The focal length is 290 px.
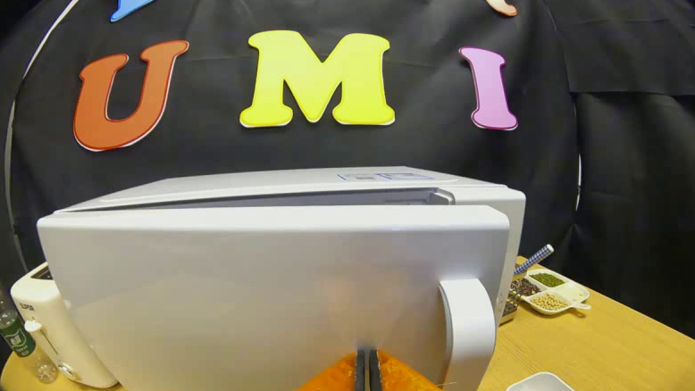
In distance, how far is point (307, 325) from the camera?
0.121 meters

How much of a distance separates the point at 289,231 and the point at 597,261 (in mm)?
1027

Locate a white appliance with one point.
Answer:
(60, 331)

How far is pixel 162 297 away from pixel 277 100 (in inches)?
21.97

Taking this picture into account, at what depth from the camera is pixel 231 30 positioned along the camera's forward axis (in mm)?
534

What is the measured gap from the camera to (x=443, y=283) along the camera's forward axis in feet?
0.400

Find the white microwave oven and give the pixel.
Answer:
(378,184)

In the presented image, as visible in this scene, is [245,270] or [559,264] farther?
[559,264]

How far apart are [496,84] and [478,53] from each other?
0.383 feet

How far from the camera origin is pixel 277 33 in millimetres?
568

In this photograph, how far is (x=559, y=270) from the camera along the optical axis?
767 millimetres

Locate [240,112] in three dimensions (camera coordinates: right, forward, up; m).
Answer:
(-0.231, 0.565, 0.205)

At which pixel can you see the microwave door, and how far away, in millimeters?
(270, 304), 118 millimeters

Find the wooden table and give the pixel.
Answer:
(637,358)

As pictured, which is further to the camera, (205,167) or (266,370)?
(205,167)

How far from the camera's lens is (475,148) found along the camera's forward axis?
2.216 feet

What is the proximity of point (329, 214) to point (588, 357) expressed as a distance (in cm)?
40.5

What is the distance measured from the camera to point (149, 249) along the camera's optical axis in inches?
4.40

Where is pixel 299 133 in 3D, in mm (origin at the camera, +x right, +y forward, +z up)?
(-104, 602, 154)

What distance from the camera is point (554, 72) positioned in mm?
685

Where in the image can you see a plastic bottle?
[6,318]

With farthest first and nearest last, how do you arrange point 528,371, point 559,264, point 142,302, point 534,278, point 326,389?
point 559,264 > point 534,278 > point 528,371 > point 142,302 > point 326,389
